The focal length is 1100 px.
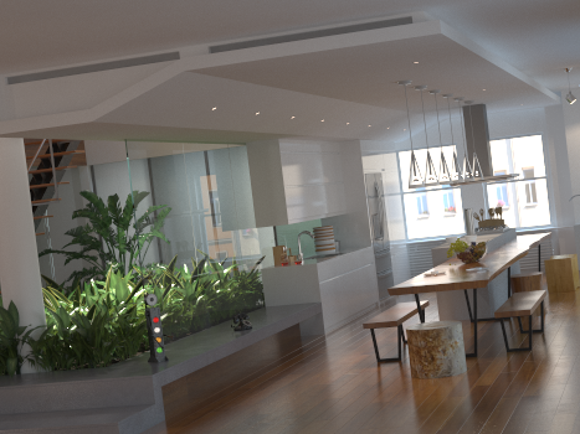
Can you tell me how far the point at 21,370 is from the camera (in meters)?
9.50

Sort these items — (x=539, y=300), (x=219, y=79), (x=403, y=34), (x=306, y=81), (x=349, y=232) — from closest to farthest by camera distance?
(x=403, y=34) < (x=219, y=79) < (x=306, y=81) < (x=539, y=300) < (x=349, y=232)

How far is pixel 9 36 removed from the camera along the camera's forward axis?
21.9 ft

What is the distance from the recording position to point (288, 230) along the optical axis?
13.8 m

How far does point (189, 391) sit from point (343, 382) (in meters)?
1.42

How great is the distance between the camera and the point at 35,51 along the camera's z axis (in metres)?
7.32

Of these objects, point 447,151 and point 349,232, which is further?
point 447,151

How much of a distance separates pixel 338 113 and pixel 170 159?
2189 millimetres

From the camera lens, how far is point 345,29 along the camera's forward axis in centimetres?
745

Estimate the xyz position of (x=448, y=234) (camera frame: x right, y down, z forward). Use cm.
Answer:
(251, 28, 1722)

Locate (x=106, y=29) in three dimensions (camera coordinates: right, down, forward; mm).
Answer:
(-1091, -1126, 6734)

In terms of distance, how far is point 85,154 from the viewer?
13980 mm

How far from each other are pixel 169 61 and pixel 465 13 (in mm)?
2087

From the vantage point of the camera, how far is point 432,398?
798 centimetres

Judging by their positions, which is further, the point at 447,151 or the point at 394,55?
the point at 447,151

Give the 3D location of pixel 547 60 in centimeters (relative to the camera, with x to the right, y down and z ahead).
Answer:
(267, -164, 1128)

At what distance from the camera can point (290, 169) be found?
12.8 metres

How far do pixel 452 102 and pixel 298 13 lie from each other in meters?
6.84

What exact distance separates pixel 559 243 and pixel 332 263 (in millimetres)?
4991

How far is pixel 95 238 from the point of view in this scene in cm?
1284

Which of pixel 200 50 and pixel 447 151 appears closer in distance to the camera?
pixel 200 50

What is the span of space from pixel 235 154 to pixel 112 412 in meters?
4.67

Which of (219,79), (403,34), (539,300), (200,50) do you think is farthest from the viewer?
(539,300)
